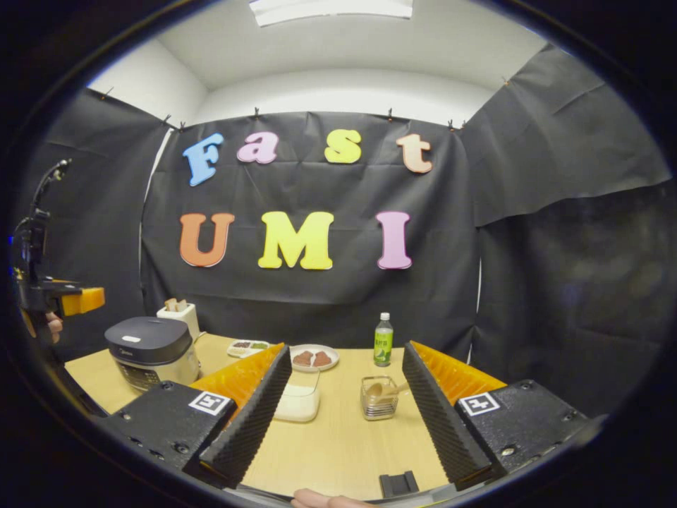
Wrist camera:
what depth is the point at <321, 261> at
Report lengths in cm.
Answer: around 103.3 cm
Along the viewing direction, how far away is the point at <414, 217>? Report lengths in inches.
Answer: around 40.3 in
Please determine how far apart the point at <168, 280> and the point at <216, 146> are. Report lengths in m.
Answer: around 0.865 m
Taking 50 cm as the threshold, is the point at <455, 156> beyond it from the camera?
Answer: yes
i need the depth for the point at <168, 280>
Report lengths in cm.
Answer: around 91.5 cm
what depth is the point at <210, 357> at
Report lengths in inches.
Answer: around 25.2 in
